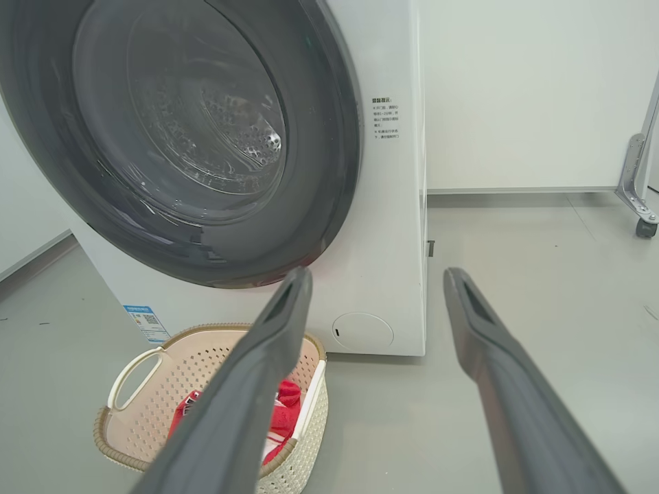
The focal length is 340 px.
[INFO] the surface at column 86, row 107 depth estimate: 0.497 metres
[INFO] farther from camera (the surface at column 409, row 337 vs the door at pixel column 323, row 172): the surface at column 409, row 337
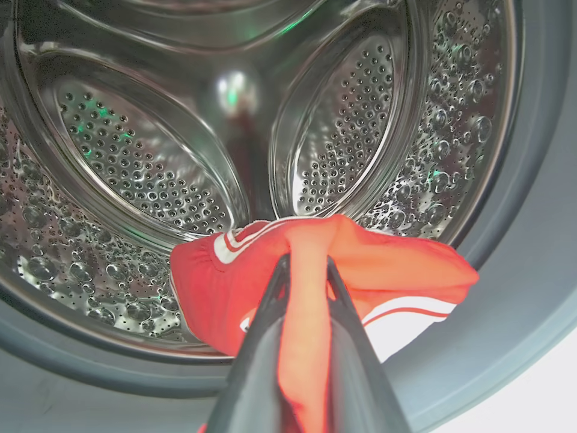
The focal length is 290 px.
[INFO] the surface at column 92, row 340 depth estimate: 0.164 metres
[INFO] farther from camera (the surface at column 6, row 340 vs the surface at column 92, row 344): the surface at column 92, row 344
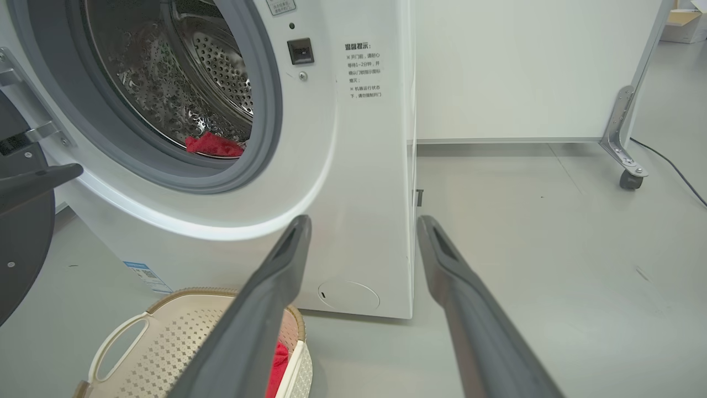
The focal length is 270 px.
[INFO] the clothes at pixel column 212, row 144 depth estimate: 0.438 metres
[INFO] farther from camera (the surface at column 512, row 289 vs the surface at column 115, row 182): the surface at column 512, row 289
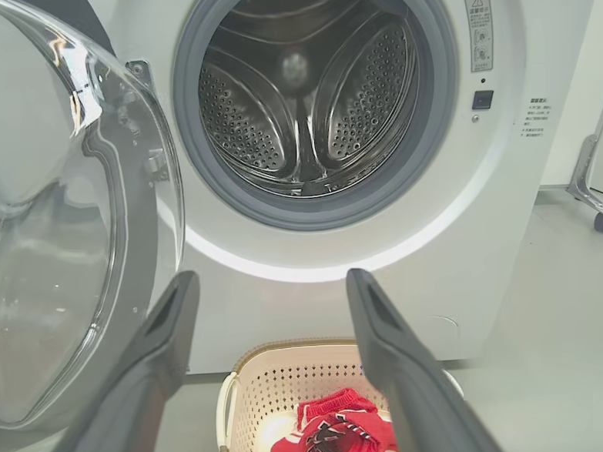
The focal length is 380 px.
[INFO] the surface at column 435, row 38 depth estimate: 0.431 metres
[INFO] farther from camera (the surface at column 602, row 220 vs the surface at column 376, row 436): the surface at column 602, row 220
